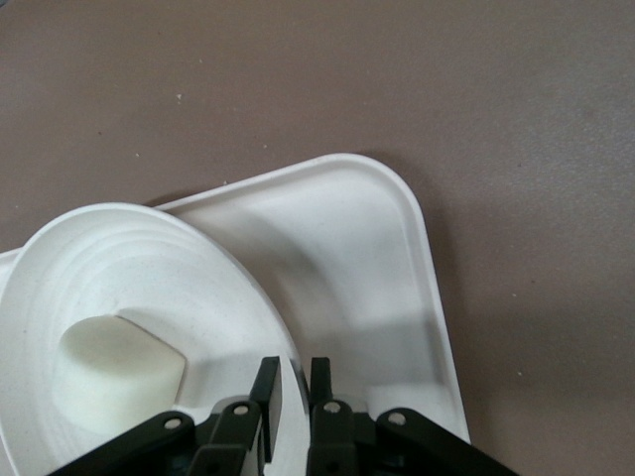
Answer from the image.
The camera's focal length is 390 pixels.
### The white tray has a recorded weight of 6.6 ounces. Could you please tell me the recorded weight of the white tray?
6.6 ounces

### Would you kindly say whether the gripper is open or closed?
The gripper is mostly closed, with only a narrow gap between its fingertips.

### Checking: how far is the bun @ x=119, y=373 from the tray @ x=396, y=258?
The bun @ x=119, y=373 and the tray @ x=396, y=258 are 136mm apart.

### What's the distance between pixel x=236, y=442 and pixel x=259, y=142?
Measured point to point, pixel x=236, y=442 and pixel x=259, y=142 are 130mm apart.

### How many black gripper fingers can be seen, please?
Two fingers

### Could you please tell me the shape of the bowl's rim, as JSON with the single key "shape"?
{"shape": "round"}

